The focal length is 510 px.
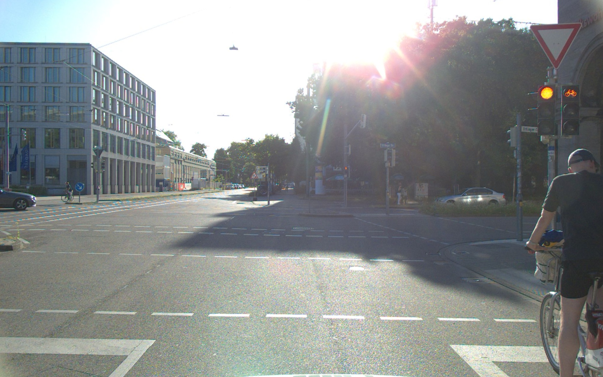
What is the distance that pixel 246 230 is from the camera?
17749mm

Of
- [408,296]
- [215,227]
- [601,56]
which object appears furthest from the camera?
[215,227]

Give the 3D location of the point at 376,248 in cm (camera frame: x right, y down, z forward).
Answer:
(198, 150, 1341)

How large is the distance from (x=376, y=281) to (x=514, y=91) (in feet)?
128

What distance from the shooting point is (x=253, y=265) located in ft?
33.4

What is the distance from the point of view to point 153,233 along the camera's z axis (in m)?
16.0

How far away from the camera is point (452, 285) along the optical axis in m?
8.42

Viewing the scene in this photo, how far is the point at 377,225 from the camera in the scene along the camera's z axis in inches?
789

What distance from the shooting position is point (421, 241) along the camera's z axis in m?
15.2

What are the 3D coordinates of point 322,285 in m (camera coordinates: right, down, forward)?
(0.34, 1.49, 8.23)

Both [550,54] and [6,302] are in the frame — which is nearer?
[6,302]

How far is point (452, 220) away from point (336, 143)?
88.6 feet

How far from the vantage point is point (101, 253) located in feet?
37.5

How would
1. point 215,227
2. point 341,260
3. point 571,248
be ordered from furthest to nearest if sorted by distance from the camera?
point 215,227, point 341,260, point 571,248

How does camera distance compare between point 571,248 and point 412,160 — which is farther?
point 412,160

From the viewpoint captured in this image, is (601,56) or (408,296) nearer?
(408,296)

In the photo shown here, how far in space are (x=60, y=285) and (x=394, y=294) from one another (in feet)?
16.5

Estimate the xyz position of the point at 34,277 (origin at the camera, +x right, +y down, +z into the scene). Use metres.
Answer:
(-4.37, 1.39, 8.36)

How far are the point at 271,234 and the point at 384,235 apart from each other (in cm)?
371

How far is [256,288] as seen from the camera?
310 inches

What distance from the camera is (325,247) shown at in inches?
529

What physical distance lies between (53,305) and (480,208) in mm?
21719

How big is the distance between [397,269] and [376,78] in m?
36.4
